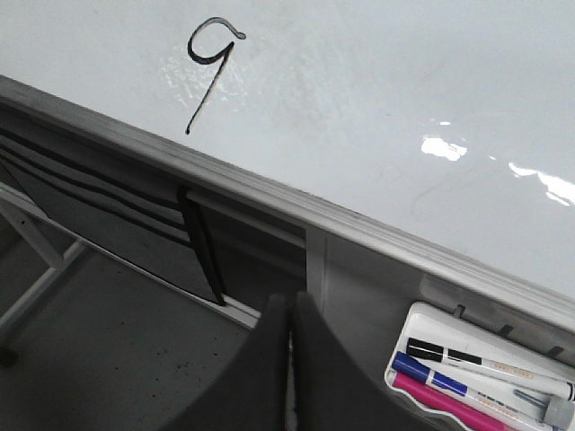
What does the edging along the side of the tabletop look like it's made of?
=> It looks like it's made of metal, probably aluminium.
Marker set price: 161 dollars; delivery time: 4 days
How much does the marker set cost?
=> The marker set costs 161 dollars.
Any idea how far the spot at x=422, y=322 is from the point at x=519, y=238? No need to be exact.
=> around 17 centimetres
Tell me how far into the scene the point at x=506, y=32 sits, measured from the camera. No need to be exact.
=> around 25 centimetres
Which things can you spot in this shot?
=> I can see a white surface with a black hook-shaped mark on it, a metal edge and frame, a grey floor, and a white tray holding black, blue and pink markers.
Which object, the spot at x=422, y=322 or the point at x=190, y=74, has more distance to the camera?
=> the spot at x=422, y=322
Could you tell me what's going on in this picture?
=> It's a view looking down at a glossy white tabletop with a black curved mark on it, with a tray of markers below its edge and a grey floor underneath.
